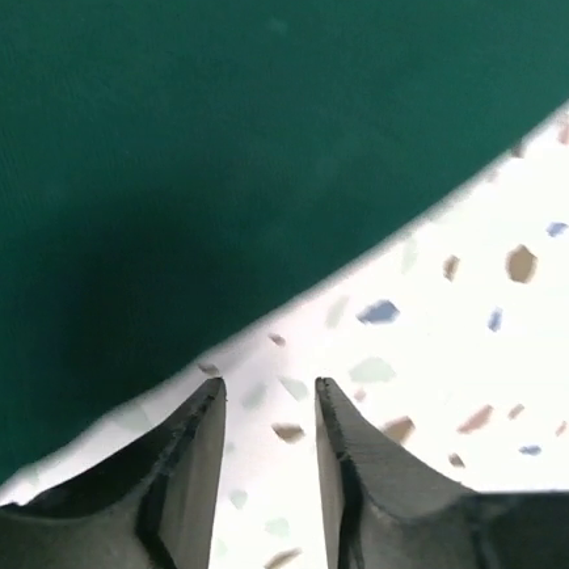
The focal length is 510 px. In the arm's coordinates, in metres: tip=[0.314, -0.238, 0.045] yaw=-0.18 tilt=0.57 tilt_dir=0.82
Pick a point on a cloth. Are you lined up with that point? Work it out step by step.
Cloth: pixel (519, 337)
Spot straight below the gripper: (247, 343)
Error right in the image ≈ 0.121 m
Error up in the image ≈ -0.018 m
Image right, in the arm's axes = (cos(yaw), sin(yaw)) = (cos(-0.18), sin(-0.18)) = (0.984, -0.179)
Image up, in the arm's axes = (-sin(yaw), cos(yaw)) = (0.179, 0.984)
Move = error right × image right + error up × image up = 0.121 × (0.984, -0.179) + (-0.018) × (0.179, 0.984) = (0.116, -0.039) m
New position = tip + move = (0.314, -0.238) + (0.116, -0.039) = (0.430, -0.277) m
Length of the move = √(0.116² + (-0.039)²) = 0.122 m
Lined up (within 0.02 m)? 0.122 ≥ 0.02, so no
